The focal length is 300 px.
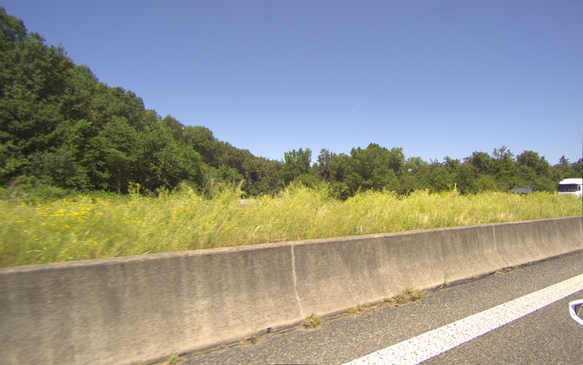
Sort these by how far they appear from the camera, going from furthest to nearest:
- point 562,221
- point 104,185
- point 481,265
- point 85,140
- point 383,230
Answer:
1. point 85,140
2. point 104,185
3. point 562,221
4. point 481,265
5. point 383,230

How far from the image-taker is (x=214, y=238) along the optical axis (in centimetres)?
326

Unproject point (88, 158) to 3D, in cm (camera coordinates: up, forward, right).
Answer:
(373, 4477, -3075)

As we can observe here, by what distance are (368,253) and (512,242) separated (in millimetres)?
4053

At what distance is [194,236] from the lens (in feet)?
11.1

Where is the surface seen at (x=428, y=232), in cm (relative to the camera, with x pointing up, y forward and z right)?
(-72, 468, 211)

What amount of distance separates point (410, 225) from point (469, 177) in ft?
285

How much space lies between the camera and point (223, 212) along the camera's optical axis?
4.64 m

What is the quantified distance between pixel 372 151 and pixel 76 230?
54.9 meters

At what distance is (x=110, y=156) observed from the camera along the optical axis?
158 feet

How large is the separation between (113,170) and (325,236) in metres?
55.1

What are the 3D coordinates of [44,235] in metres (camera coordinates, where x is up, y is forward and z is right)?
(-0.46, 2.85, -2.38)

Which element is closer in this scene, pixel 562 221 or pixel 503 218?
pixel 503 218

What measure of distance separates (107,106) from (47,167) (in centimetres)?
2487

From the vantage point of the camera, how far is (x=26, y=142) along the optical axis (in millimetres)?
29937

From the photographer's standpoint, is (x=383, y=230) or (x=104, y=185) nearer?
(x=383, y=230)

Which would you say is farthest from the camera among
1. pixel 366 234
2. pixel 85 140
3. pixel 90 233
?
pixel 85 140

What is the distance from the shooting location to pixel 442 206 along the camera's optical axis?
652 centimetres

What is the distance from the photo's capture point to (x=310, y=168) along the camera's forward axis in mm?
65783

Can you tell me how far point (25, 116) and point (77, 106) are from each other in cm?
1099

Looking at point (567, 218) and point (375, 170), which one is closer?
point (567, 218)

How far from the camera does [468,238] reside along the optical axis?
5.34 metres

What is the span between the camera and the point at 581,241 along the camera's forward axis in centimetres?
781
